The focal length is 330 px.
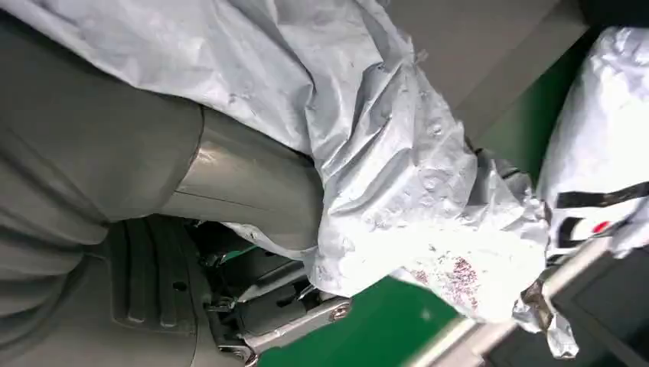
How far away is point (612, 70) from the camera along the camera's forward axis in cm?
29.3

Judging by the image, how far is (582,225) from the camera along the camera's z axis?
378mm

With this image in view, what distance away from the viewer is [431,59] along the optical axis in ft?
0.801

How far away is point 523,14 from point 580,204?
233 mm

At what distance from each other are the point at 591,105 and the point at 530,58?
0.095 meters

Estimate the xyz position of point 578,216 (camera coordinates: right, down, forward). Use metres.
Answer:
(0.288, 0.035, 0.374)

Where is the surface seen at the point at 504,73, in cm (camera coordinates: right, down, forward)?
(14.8, -9.3, 27.1)

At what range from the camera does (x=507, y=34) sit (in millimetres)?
254

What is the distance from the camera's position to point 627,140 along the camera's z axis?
1.049 feet

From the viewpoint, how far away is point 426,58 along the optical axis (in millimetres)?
243

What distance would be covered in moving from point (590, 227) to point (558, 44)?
0.227m

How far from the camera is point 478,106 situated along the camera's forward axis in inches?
10.97

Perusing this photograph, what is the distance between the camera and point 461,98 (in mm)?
270

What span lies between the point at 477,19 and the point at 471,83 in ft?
0.156
